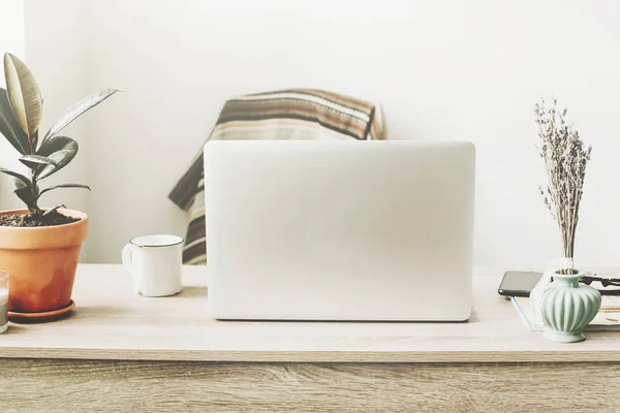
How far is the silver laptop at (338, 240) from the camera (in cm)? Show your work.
Edges: (205, 230), (473, 230)
Actual size across the view ≈ 33.6 cm
Apparent size = 473 − 205 = 268 px
Focal length ≈ 1360 px
Depth = focal length × actual size ÷ apparent size = 1360 × 33.6 ÷ 268 = 170.5 cm
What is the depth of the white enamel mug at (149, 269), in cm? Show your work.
Edges: (152, 234), (152, 297)
Actual size across the view ≈ 8.4 cm
Apparent size = 297 − 234 = 63 px
Depth = focal length × actual size ÷ apparent size = 1360 × 8.4 ÷ 63 = 181.3 cm
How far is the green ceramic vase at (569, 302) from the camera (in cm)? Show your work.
Edges: (575, 269), (575, 342)
Actual size across the view ≈ 8.7 cm
Apparent size = 342 − 269 = 73 px
Depth = focal length × actual size ÷ apparent size = 1360 × 8.7 ÷ 73 = 162.1 cm
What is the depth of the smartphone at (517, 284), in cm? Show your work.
Edges: (501, 280), (539, 281)
Actual size across the view ≈ 5.2 cm
Apparent size = √((539 − 501)² + (281 − 280)²) = 38 px
Depth = focal length × actual size ÷ apparent size = 1360 × 5.2 ÷ 38 = 186.1 cm
